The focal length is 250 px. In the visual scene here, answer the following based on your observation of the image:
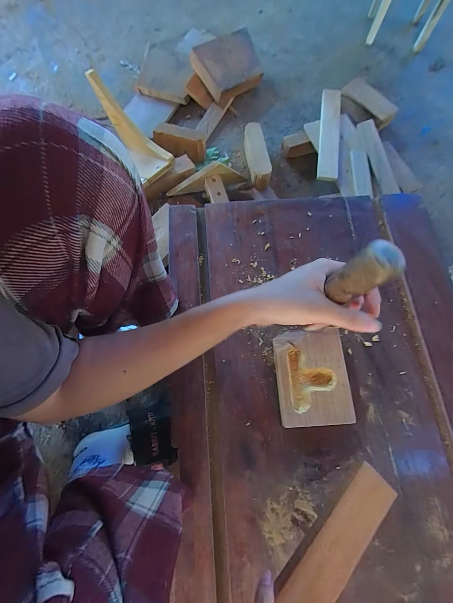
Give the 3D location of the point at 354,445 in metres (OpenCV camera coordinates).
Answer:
(0.194, 0.219, 0.379)

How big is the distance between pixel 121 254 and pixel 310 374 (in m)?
0.326

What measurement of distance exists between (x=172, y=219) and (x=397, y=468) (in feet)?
1.834

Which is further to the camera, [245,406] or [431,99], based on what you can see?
[431,99]

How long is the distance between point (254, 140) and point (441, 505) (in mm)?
843

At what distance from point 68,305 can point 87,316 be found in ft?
0.175

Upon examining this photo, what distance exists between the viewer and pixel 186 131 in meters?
0.708

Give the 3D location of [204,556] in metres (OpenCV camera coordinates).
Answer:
(-0.029, 0.342, 0.332)

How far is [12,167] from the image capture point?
167 millimetres

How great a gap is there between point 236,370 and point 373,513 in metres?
0.241

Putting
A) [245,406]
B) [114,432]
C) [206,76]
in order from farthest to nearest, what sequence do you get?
[206,76]
[114,432]
[245,406]

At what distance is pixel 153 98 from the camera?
2.665 feet

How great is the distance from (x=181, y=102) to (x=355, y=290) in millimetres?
941

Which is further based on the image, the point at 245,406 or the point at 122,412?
the point at 122,412

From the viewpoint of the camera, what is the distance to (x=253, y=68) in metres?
0.829

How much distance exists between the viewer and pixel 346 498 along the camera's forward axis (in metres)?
0.304

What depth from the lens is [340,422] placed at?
36.6 centimetres

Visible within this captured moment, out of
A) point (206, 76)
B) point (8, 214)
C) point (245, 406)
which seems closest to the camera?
point (8, 214)

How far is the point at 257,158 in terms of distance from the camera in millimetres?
686

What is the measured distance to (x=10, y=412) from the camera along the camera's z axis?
0.746 ft

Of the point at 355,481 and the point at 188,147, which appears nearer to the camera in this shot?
the point at 355,481

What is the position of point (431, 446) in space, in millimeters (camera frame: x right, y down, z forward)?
(316, 224, 384)

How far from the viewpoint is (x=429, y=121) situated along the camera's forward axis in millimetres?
786
